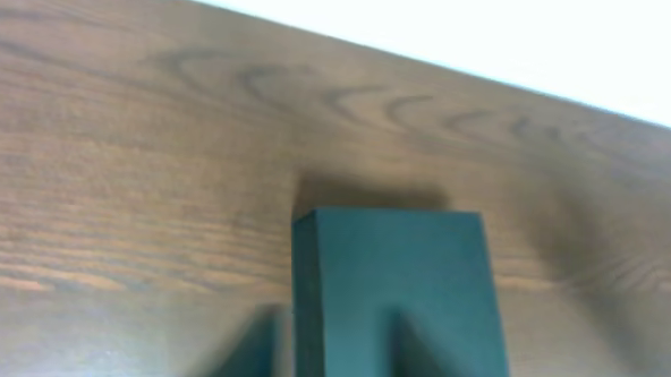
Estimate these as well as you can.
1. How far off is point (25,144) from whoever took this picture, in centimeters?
34.3 centimeters
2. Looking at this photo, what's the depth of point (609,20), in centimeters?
53.6 centimeters
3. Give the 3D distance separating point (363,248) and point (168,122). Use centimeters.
25.2 centimeters
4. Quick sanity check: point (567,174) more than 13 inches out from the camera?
yes
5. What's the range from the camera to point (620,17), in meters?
0.530 meters
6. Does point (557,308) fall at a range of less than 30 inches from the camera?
yes
